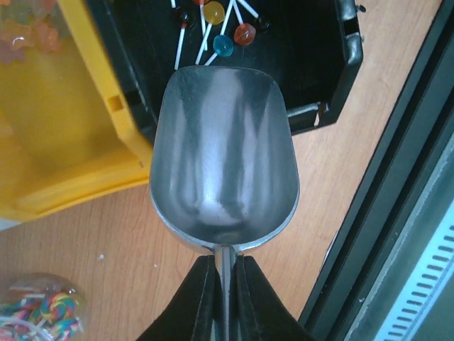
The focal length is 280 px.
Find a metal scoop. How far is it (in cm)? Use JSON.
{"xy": [224, 187], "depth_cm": 11.8}
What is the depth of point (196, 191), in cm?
11.7
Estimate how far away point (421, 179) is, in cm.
24.4
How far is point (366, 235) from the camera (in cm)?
26.0
